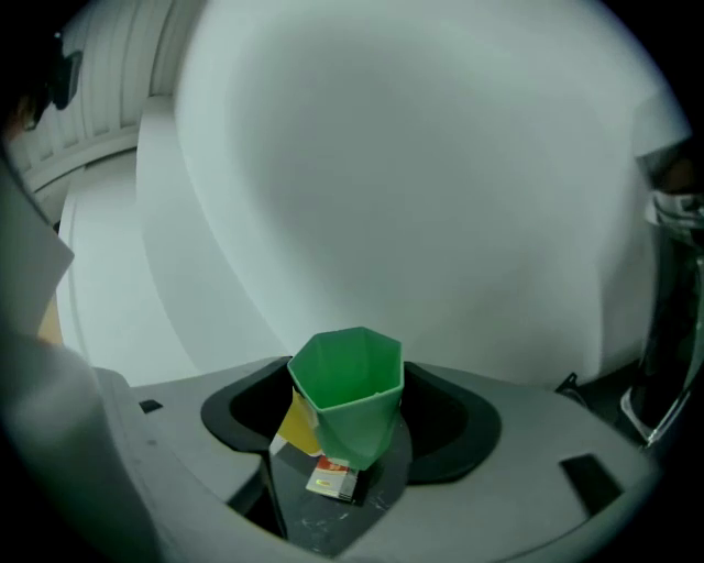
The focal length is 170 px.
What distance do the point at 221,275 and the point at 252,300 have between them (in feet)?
0.382

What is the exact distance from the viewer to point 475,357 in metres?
0.141

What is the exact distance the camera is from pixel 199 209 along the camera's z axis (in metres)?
0.385

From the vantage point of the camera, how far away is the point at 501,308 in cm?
11.5

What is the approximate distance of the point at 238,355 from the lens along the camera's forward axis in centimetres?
32.7

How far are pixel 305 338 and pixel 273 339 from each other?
0.140 metres

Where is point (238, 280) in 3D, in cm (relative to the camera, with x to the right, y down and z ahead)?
(-28.6, -0.3, 39.3)

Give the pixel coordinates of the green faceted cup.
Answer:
(347, 400)

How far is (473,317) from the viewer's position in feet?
0.431

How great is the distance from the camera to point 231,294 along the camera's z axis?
0.380m

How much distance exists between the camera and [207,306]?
33.3 centimetres

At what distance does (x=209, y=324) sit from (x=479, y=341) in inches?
19.30

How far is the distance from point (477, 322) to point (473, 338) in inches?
0.73

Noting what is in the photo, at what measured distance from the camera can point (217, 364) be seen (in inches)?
11.49

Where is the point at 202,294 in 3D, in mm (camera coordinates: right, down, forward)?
(-358, 30, 337)
